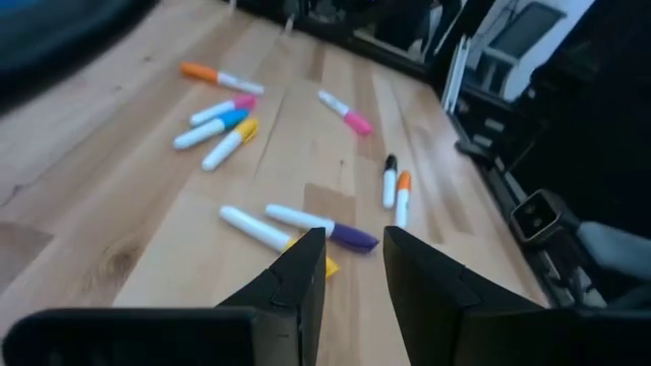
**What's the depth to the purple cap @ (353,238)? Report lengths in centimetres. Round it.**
24 centimetres

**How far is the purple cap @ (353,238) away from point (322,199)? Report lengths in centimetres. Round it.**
5 centimetres

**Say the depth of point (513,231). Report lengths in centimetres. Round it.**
35 centimetres

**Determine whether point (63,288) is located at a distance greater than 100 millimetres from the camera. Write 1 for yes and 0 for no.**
1

